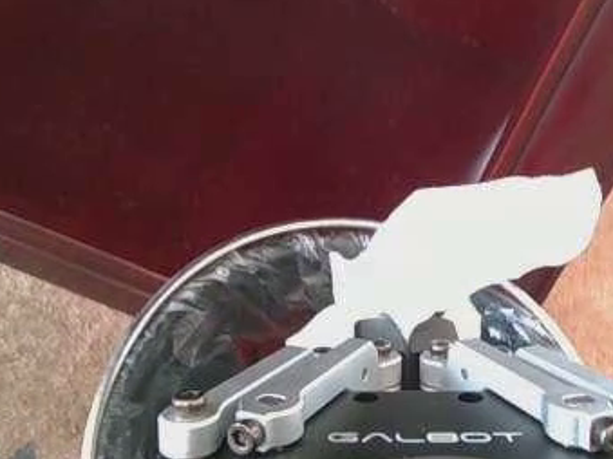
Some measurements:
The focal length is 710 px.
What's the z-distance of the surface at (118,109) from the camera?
Roughly 65.4 cm.
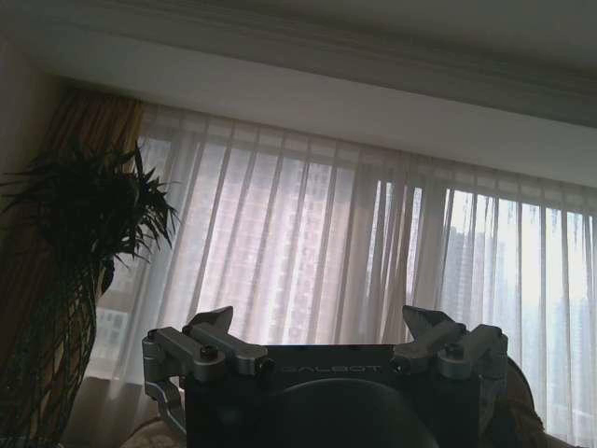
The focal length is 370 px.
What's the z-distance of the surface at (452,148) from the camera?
Roughly 236.0 cm.
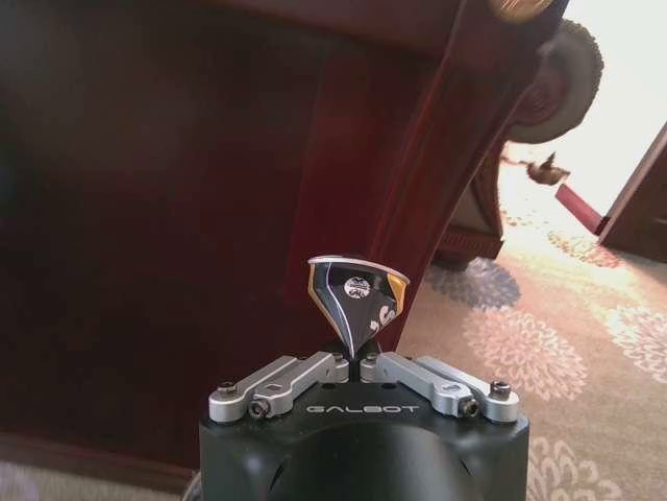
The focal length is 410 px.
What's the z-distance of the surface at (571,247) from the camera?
Roughly 187.1 cm.
